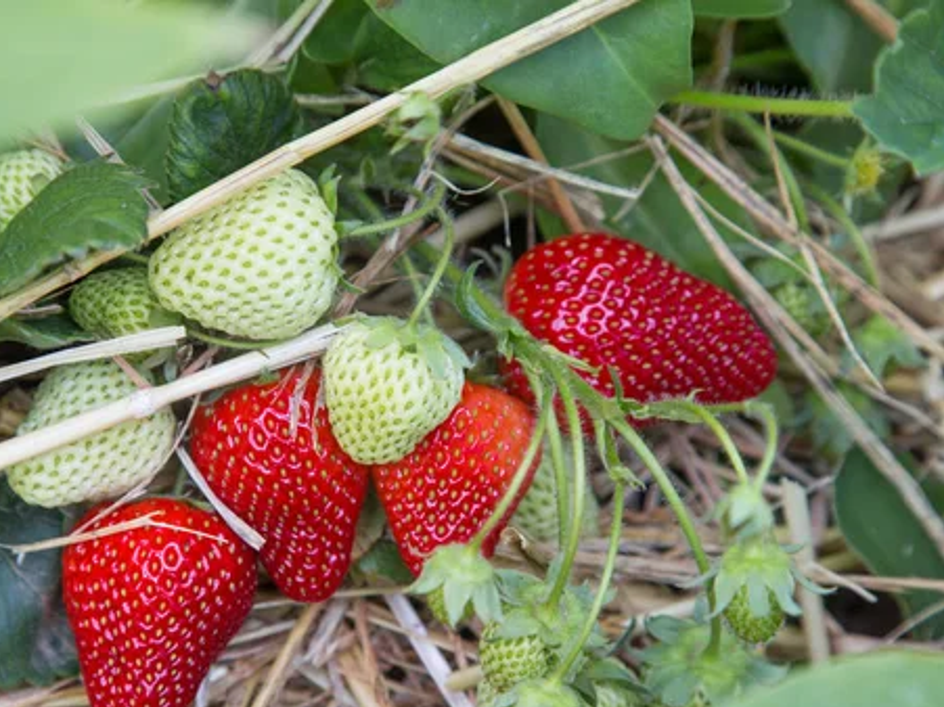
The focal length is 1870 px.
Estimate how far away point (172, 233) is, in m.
0.317
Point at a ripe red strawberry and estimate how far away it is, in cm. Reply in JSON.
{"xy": [637, 323], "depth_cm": 33.5}
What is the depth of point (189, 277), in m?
0.311
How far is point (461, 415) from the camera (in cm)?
32.5
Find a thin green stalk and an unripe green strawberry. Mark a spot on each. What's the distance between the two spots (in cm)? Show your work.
Thin green stalk: at (574, 492), depth ≈ 29.9 cm
Unripe green strawberry: at (254, 262), depth ≈ 30.7 cm
Gap in the image plane ≈ 6.3 cm
Depth gap = 30.7 - 29.9 = 0.8 cm
Distance = √(gap in the image plane² + depth gap²) = √(6.3² + 0.8²) = 6.4 cm
